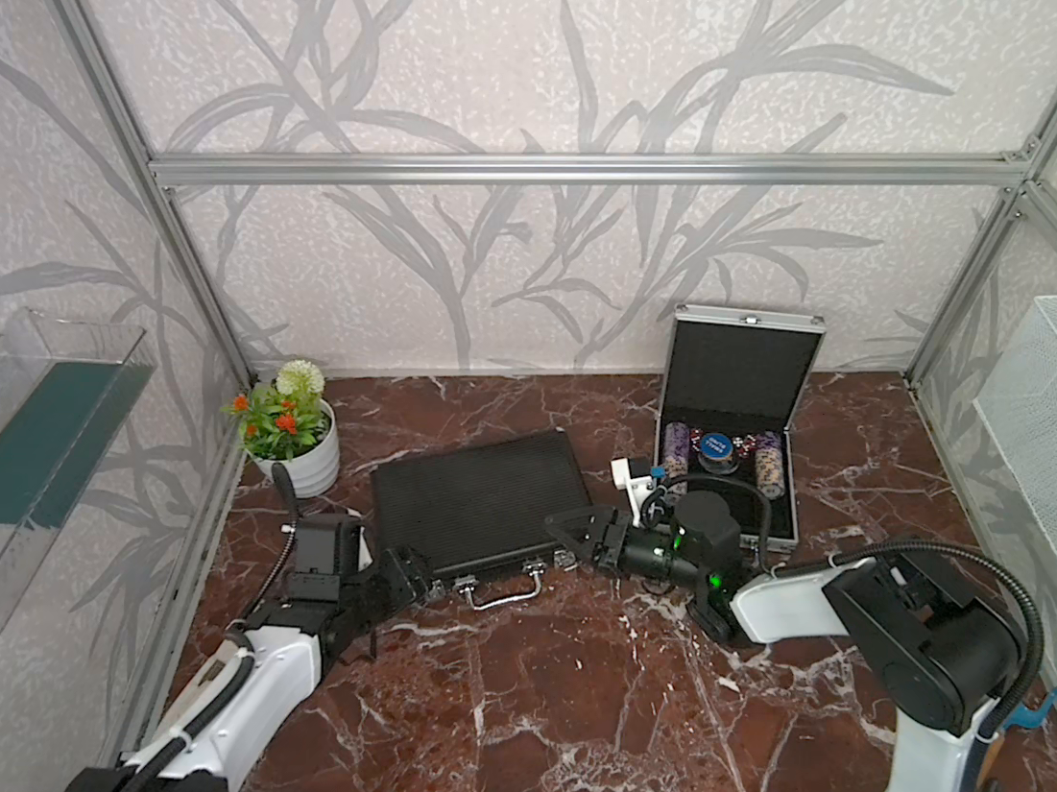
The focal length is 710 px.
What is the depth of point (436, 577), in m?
0.919
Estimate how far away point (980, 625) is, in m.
0.527
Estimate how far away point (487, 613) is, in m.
0.952
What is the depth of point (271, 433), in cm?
94.6
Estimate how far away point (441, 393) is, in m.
1.215
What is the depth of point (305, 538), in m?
0.688
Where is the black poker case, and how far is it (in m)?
(493, 507), 1.001 m
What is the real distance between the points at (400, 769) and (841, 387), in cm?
91.7
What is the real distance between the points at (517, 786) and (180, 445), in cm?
71.5
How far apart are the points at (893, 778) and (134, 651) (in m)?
0.932
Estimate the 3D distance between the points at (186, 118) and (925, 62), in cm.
94.5
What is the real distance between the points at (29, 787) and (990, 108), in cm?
140.0
